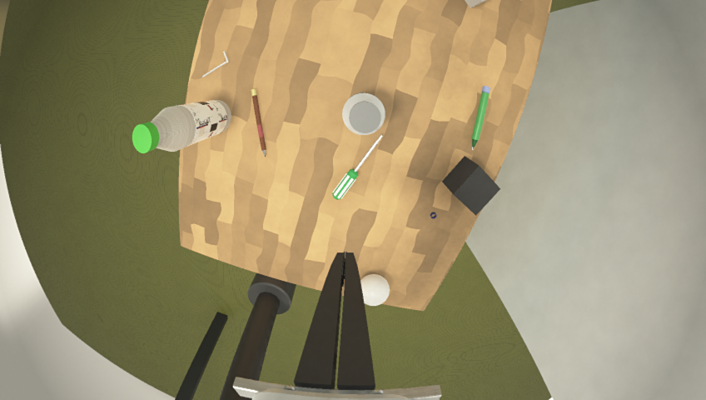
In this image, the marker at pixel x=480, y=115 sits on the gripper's right.
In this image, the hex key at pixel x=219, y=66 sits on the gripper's left.
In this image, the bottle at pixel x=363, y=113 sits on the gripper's right.
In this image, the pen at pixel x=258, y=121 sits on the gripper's left.
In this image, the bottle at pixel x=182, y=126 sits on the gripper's left.
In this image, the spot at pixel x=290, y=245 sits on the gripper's left.
